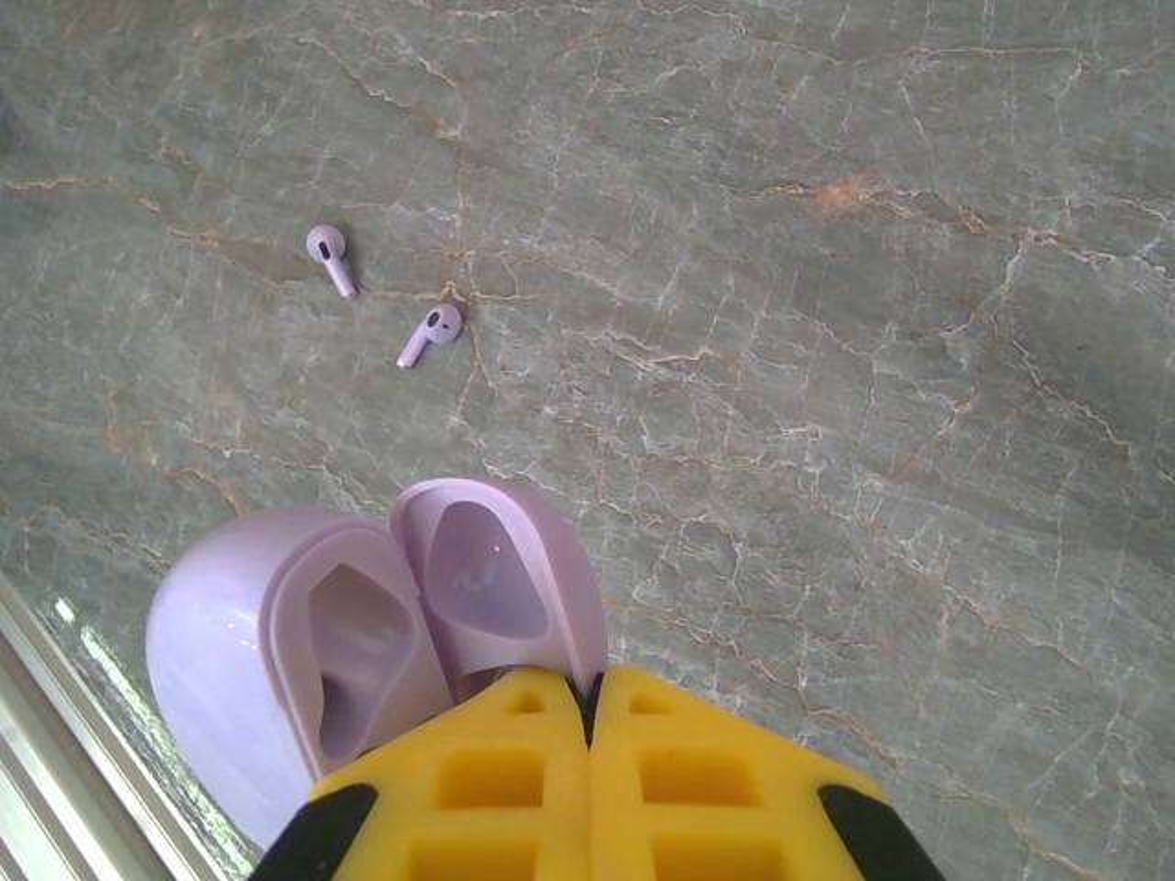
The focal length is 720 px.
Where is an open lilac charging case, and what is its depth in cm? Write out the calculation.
Pixel: (331, 643)
Edge pixels: (167, 724), (569, 527)
Span in the image = √((569 - 167)² + (724 - 527)²) = 448 px
Physical span ≈ 5.1 cm
Distance from the camera = focal length · physical span / span in the image = 720 · 5.1 / 448 = 8.2 cm
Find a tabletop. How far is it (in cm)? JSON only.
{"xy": [882, 368], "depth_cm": 24.3}
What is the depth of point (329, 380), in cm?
30.0
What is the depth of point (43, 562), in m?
0.332
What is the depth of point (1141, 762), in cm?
21.2
